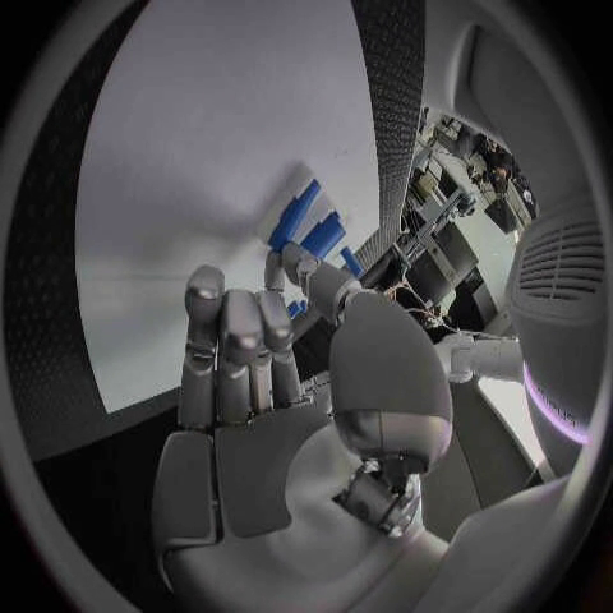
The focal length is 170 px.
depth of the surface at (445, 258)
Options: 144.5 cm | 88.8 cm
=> 88.8 cm
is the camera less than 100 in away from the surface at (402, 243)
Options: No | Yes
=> Yes
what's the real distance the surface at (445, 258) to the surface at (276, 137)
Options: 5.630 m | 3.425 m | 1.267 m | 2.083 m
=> 1.267 m
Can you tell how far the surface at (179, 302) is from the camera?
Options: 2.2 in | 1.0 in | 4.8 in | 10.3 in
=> 4.8 in
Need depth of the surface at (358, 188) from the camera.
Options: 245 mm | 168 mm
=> 168 mm
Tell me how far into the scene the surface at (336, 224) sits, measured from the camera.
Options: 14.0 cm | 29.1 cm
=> 14.0 cm
